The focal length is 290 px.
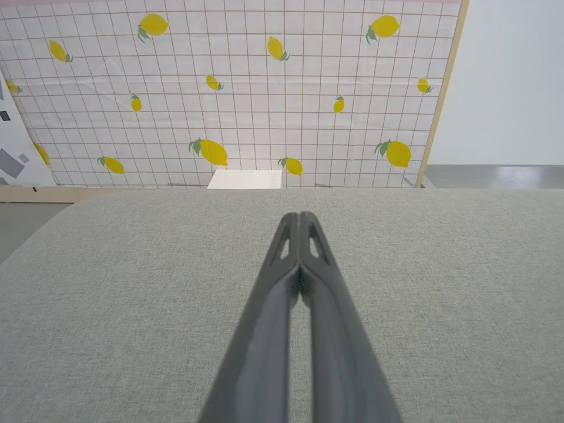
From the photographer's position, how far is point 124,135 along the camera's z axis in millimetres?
927

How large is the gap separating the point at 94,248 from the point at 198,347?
203 mm

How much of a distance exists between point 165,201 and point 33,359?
0.24 meters

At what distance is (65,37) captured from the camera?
75.8cm

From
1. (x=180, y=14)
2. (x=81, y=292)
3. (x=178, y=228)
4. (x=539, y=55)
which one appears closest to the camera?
(x=81, y=292)

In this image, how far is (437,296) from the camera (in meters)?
0.26

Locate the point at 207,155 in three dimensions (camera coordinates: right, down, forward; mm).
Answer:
(-248, -189, 960)

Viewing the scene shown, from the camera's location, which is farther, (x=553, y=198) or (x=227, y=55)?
(x=227, y=55)

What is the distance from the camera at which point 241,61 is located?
0.79 metres

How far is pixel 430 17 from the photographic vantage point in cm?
71.5

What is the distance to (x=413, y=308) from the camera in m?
0.25

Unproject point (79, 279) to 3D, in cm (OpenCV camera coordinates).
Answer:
(-21.1, 7.1, 30.1)

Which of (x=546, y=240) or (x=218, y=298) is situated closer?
(x=218, y=298)

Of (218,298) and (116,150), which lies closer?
(218,298)

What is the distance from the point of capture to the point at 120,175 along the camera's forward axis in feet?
3.35

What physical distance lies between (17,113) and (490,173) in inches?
68.05

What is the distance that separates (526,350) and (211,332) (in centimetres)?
25.0

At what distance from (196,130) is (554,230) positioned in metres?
0.88

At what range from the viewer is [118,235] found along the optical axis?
0.36m

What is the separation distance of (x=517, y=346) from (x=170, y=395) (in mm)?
265

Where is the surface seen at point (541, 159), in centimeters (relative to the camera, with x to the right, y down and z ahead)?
(105.1, -21.0, 110.9)

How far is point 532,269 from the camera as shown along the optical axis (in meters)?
0.28

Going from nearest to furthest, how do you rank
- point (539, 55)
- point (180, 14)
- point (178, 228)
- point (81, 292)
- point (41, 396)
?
point (41, 396) → point (81, 292) → point (178, 228) → point (180, 14) → point (539, 55)
